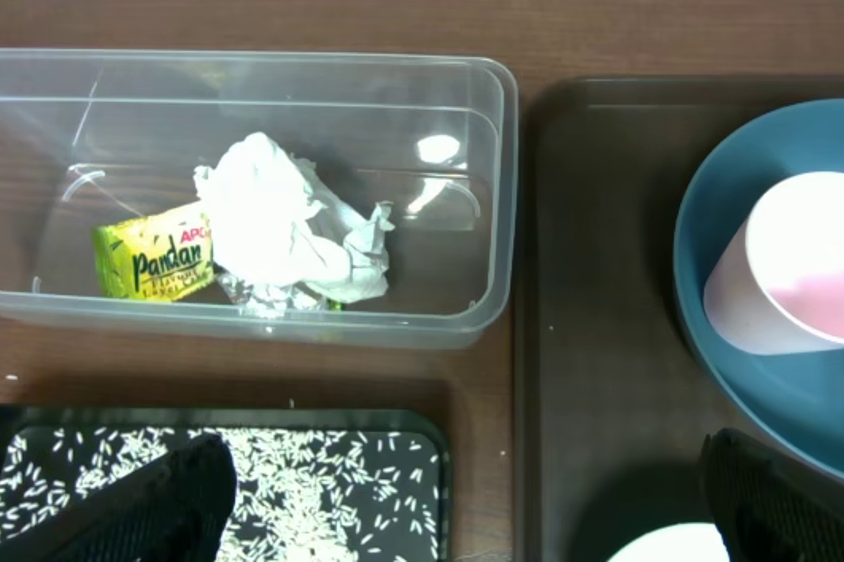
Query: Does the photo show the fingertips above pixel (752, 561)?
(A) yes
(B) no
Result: A
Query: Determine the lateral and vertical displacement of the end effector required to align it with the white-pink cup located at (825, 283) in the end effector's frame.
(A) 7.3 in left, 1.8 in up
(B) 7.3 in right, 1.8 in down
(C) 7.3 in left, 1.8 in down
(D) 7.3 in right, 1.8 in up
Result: B
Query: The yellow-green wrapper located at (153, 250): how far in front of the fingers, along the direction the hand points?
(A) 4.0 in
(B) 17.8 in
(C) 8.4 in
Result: C
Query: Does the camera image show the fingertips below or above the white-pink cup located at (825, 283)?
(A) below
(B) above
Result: A
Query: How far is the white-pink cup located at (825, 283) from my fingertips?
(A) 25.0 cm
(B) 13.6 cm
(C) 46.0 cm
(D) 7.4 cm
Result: A
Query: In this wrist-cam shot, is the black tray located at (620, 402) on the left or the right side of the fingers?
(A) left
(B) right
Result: B
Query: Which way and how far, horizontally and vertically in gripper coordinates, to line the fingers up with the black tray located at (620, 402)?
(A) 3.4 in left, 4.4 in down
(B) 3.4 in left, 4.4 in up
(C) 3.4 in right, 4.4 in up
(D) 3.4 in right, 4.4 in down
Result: D
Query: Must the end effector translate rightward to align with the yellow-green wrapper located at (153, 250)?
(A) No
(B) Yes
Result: A
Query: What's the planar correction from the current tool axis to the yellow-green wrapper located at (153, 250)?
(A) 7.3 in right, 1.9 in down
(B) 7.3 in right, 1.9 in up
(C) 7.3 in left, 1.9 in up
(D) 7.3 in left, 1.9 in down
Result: D
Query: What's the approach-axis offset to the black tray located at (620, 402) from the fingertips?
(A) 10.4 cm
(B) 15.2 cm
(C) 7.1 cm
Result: B
